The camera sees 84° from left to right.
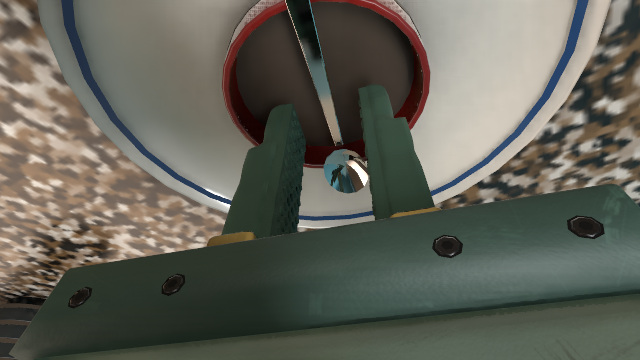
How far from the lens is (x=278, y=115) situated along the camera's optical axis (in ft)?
0.455

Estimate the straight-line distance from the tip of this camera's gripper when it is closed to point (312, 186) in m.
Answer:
0.078

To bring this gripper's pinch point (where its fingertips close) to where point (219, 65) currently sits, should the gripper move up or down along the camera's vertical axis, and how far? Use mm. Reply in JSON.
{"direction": "up", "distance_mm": 25}

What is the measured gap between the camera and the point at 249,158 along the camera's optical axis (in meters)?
0.120

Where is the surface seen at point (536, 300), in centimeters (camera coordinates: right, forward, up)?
(3.0, 5.0, -1.7)

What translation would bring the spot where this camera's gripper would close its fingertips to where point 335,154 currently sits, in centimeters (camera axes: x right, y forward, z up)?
(0.3, 1.4, -1.5)

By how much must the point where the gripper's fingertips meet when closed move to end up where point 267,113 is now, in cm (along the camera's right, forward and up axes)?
(-2.9, 1.5, 0.4)

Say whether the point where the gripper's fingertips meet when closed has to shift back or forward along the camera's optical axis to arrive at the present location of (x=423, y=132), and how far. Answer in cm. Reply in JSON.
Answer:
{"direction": "forward", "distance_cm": 4.4}

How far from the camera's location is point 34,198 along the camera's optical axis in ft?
0.779

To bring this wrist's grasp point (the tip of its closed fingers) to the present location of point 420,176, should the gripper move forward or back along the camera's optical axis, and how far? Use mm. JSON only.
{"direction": "back", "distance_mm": 58}

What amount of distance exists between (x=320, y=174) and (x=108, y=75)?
0.119 m

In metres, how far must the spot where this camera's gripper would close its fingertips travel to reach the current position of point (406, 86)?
0.037

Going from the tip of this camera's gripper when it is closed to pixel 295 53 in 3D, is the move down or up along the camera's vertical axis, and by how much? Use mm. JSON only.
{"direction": "up", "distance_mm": 24}

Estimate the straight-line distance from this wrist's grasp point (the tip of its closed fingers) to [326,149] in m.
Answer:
0.033

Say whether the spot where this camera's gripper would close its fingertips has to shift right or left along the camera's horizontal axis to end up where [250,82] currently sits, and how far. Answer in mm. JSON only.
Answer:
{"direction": "left", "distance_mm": 34}

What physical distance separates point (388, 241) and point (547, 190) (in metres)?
0.229

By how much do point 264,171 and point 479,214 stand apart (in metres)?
0.067

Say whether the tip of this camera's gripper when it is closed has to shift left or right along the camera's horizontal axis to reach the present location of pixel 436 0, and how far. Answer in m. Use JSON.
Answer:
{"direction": "right", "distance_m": 0.042}

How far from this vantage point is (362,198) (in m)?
0.225

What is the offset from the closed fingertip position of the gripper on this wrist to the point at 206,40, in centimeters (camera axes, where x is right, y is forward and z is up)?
(-5.3, 0.2, 3.3)
